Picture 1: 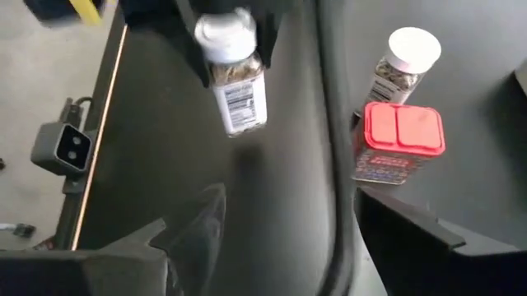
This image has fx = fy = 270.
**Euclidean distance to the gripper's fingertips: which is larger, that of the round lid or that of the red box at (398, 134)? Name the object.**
round lid

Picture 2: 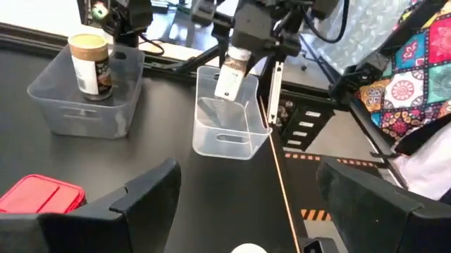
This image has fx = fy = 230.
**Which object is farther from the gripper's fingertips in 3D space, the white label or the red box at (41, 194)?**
white label

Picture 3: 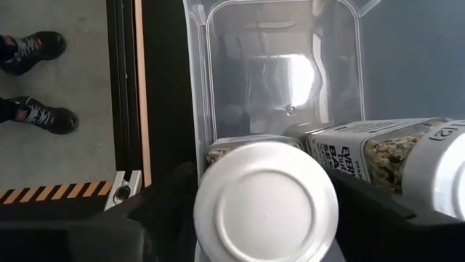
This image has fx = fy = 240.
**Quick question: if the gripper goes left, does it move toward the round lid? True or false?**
true

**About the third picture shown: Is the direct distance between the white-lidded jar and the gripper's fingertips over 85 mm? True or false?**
false

